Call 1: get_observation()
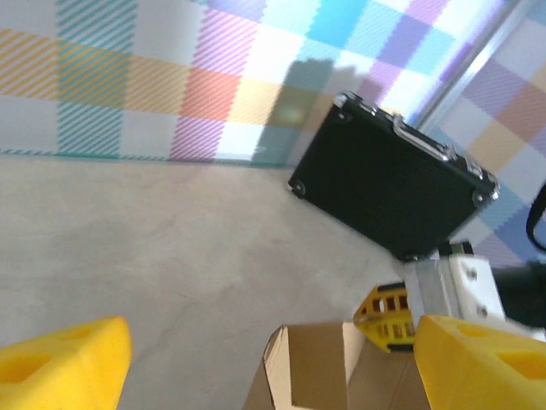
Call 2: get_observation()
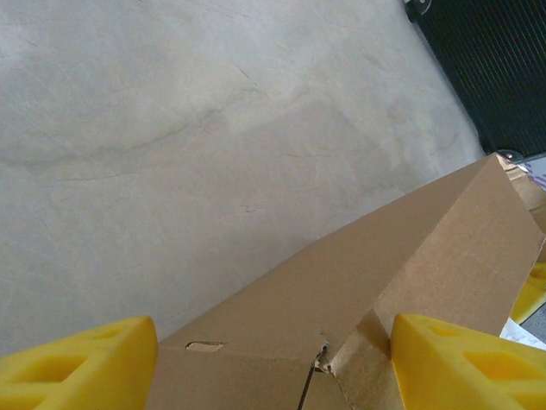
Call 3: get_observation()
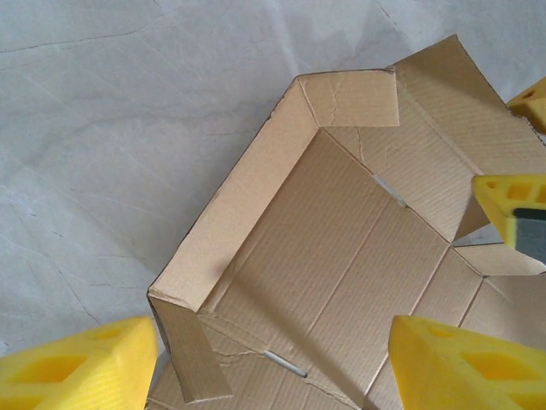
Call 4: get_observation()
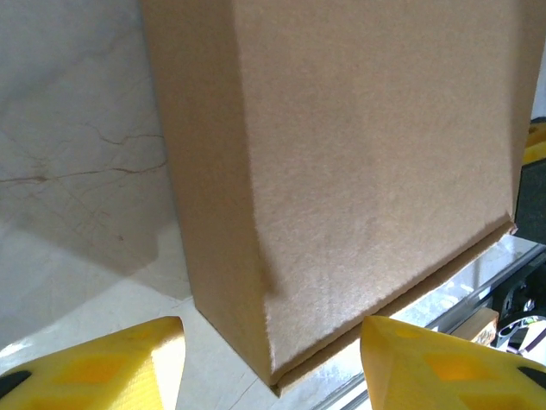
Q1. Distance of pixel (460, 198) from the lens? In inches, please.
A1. ~5.0 inches

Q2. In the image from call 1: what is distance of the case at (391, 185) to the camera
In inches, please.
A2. ~22.6 inches

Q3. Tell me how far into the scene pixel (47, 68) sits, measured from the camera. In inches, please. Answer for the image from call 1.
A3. ~17.3 inches

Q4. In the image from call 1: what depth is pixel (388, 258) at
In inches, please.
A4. ~25.5 inches

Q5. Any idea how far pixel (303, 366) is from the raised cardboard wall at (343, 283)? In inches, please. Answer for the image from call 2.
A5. ~1.9 inches

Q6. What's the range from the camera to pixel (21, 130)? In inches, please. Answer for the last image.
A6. ~3.3 inches

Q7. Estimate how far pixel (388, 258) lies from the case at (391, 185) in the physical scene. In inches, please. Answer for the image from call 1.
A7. ~6.2 inches

